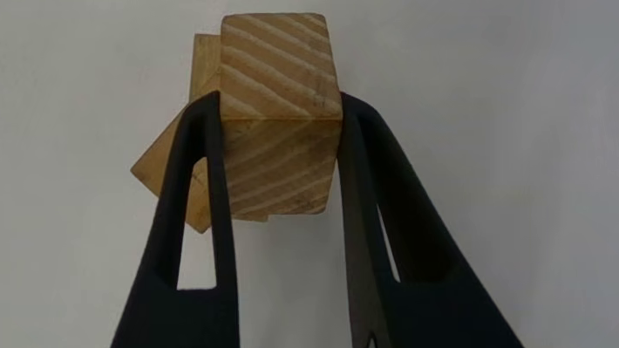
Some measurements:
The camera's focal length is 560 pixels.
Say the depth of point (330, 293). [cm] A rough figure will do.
21cm.
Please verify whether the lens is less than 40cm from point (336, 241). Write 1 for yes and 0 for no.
1
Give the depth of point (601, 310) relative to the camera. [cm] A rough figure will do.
22cm.
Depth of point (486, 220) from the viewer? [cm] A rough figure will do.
21cm.
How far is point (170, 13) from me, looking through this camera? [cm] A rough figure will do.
20cm.
